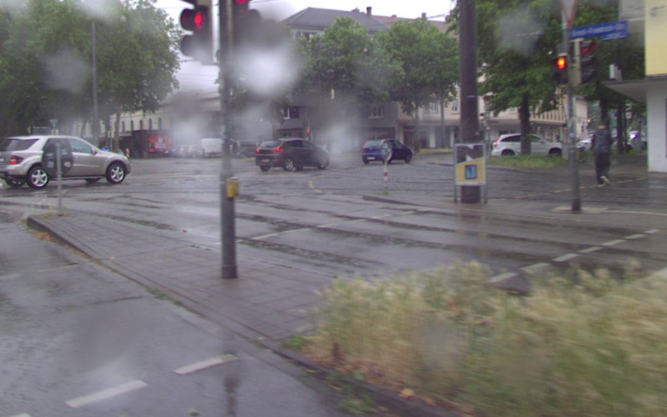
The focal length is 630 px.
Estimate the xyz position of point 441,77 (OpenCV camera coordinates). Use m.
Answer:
(11.70, -13.87, 68.82)

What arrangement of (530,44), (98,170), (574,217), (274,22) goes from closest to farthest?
(574,217)
(98,170)
(530,44)
(274,22)

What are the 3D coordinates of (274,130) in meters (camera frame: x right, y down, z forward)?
(-5.99, -7.71, 63.69)

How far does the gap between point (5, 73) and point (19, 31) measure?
6.38 meters

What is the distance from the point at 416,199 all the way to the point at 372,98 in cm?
5287

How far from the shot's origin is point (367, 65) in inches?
2559

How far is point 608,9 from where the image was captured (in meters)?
37.9

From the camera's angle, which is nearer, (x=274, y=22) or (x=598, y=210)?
(x=598, y=210)

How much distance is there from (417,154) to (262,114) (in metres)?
19.8

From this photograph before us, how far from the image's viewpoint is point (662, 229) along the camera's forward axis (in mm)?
10107

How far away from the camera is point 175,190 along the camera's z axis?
20003 millimetres

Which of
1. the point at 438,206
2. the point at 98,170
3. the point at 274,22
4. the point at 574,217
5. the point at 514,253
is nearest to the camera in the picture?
the point at 514,253

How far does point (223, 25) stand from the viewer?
6.63m

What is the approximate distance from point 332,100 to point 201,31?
55613 mm

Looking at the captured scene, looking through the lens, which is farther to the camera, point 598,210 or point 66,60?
point 66,60

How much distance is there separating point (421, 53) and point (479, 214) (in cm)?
5779

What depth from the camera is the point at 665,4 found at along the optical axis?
23.0 m

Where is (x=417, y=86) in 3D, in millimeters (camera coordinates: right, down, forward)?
(9513, -13518, 71864)

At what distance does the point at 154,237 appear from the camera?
970 cm

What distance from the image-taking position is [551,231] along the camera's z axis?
32.9ft

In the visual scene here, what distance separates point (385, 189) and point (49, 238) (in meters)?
7.73

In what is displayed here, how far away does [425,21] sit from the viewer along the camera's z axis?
73272 millimetres

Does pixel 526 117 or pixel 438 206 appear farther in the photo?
pixel 526 117
